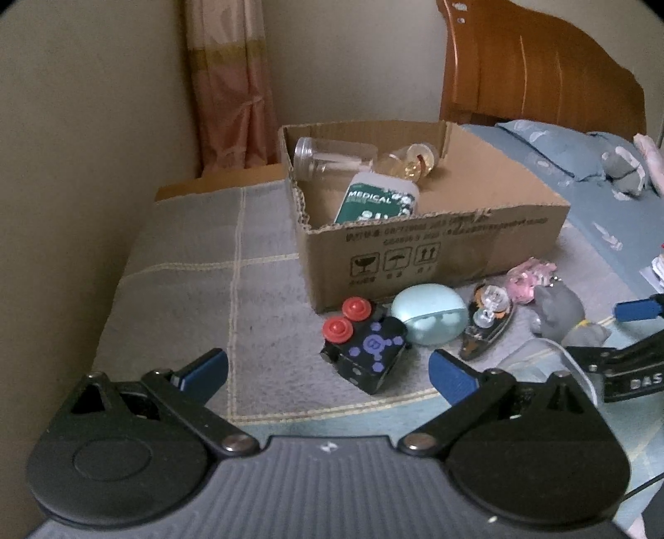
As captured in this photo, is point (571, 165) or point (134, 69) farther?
point (571, 165)

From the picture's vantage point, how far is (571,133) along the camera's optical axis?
88.4 cm

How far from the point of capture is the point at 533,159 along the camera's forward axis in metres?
0.81

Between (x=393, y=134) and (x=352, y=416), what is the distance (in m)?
0.37

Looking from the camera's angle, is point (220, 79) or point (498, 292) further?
point (220, 79)

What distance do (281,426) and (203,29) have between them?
0.88 metres

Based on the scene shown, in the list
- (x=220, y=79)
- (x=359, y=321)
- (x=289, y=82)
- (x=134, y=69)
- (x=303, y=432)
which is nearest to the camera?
(x=303, y=432)

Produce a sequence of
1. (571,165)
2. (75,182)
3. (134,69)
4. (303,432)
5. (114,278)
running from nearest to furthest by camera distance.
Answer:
1. (303,432)
2. (75,182)
3. (114,278)
4. (134,69)
5. (571,165)

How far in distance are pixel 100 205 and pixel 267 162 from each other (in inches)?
26.93

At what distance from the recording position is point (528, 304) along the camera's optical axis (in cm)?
23.9

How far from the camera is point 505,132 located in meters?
0.98

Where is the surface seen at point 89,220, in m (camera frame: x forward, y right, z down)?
(0.288, -0.292, -0.071)

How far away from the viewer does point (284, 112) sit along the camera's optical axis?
1081mm

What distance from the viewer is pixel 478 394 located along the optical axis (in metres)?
0.08

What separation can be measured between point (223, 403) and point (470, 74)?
1.26m

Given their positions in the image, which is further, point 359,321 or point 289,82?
point 289,82

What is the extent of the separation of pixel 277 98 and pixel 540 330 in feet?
3.83

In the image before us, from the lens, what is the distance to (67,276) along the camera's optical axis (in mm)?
238

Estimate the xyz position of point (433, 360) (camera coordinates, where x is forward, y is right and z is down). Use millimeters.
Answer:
(125, 45, 35)

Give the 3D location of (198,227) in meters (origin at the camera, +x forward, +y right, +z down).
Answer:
(0.322, -0.147, -0.058)

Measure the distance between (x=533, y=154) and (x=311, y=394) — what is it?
43.29 inches

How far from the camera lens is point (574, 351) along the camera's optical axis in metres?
0.17

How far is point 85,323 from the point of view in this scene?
26.0 centimetres
